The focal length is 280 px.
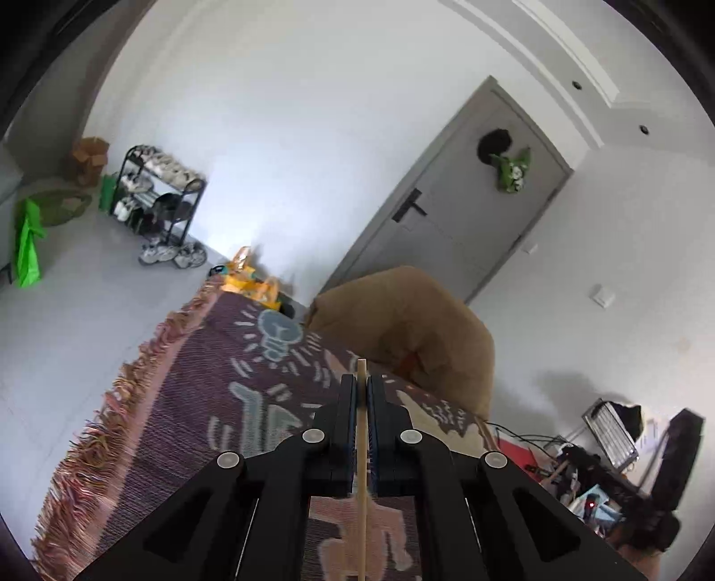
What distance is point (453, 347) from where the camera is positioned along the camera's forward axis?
0.733 meters

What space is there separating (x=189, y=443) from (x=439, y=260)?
168.5 cm

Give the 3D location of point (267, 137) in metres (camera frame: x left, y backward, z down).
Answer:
(0.525, -1.285, -0.993)

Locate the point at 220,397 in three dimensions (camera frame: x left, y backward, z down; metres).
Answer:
(0.157, -0.270, 0.097)

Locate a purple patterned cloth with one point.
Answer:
[201, 380]

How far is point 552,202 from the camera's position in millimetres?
1439

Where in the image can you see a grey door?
(456,215)

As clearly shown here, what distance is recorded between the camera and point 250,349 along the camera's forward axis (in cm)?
35.7

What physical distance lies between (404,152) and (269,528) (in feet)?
5.363

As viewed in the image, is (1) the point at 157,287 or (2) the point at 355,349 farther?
(1) the point at 157,287

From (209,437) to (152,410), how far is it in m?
0.065

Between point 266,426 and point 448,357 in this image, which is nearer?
point 266,426

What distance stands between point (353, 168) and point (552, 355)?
1.409m

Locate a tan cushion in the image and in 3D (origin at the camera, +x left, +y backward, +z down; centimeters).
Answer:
(411, 322), at (-14.0, -73.2, 3.0)

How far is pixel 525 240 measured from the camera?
1556mm

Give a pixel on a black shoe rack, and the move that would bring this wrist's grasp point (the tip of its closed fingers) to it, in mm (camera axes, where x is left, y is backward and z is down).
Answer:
[157,192], offset (1316, -1175, -803)

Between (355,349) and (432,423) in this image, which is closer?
(432,423)

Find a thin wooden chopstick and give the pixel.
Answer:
[362, 452]

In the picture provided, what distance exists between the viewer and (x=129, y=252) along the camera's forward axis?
45.53 inches

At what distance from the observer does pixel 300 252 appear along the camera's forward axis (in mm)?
1651

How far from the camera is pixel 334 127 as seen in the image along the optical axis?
1276mm

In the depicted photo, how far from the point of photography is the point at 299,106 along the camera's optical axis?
3.941ft
